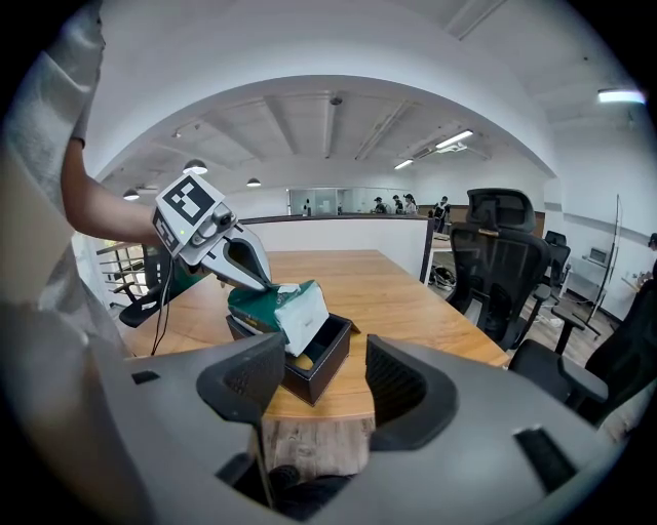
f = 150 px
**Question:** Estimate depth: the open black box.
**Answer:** 18.1 cm

